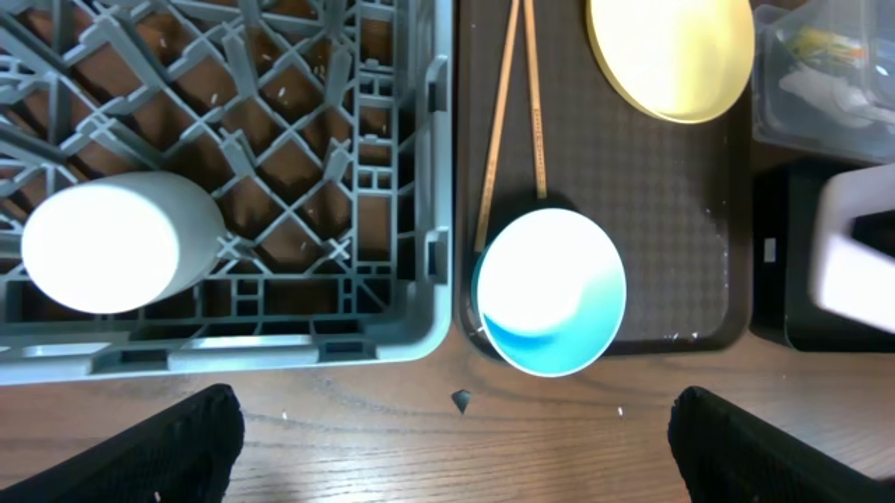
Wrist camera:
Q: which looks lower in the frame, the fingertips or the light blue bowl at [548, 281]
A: the fingertips
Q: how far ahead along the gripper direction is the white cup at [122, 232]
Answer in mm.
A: 106 mm
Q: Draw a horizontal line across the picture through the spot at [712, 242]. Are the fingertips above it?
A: no
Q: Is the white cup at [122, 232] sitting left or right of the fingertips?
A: left
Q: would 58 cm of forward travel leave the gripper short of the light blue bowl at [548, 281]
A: no
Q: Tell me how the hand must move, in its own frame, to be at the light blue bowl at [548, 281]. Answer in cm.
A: right: 8 cm, down: 11 cm, forward: 25 cm
